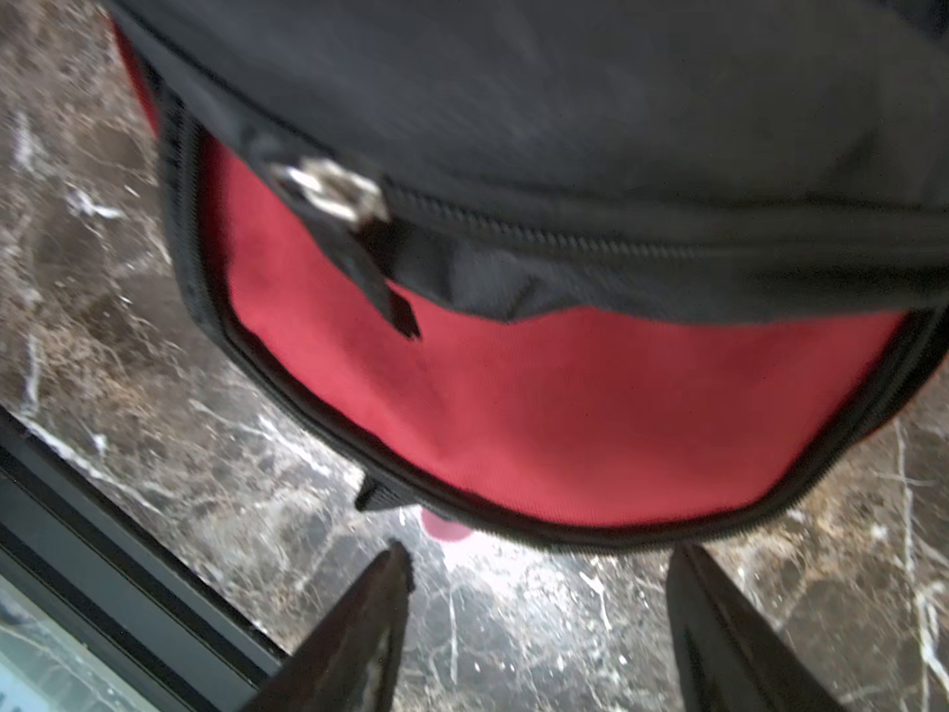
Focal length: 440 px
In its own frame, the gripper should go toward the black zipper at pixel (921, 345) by 5.7 inches to the right and 0.2 inches up.
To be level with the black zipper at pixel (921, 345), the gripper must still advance 3.4 inches.
